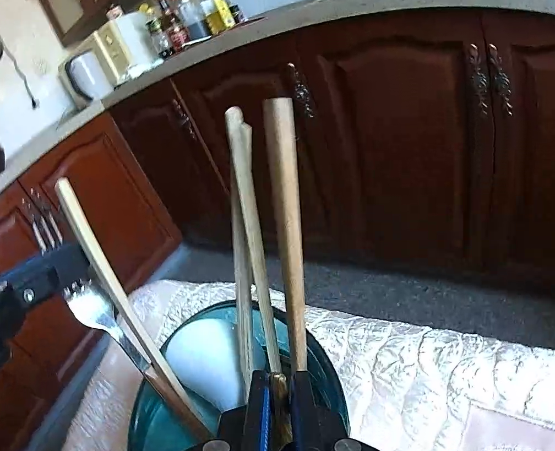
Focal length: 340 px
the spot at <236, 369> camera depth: 16.5 centimetres
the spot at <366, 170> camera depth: 81.9 centimetres
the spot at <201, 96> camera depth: 90.4 centimetres
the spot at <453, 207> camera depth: 74.8 centimetres
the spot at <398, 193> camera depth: 81.4 centimetres
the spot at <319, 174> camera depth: 90.3 centimetres
